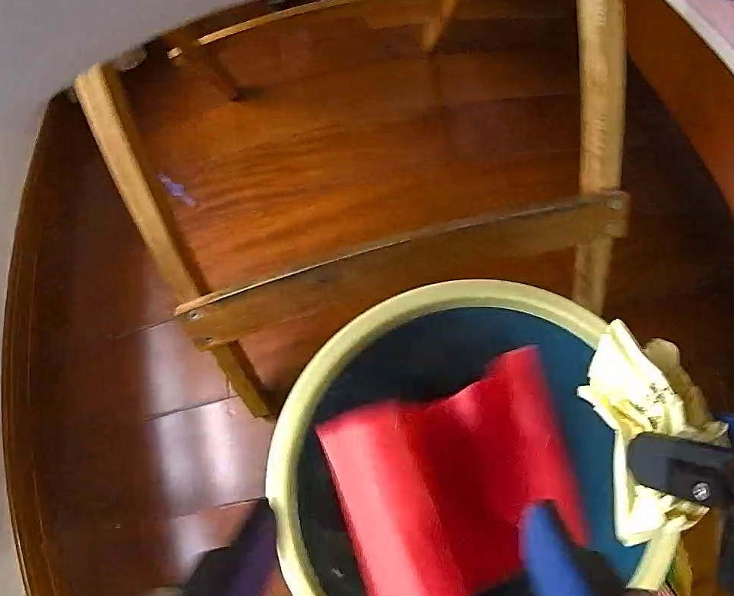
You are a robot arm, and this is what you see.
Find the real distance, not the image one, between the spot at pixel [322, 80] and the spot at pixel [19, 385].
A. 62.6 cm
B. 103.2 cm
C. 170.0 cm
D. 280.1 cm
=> A
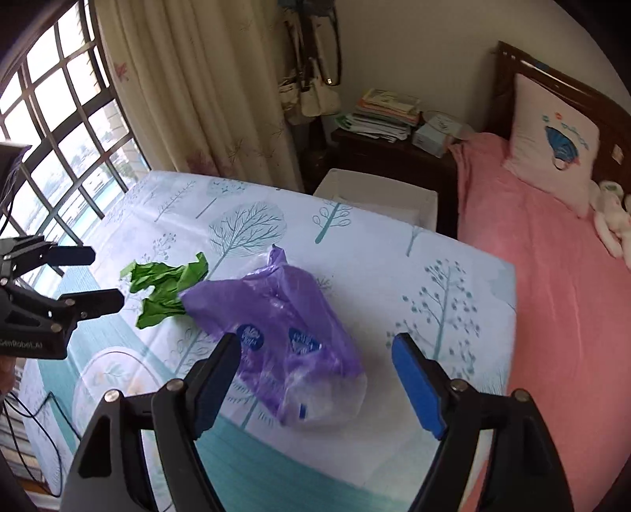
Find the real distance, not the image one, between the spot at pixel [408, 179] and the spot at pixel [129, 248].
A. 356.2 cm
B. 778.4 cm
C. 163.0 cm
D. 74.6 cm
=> D
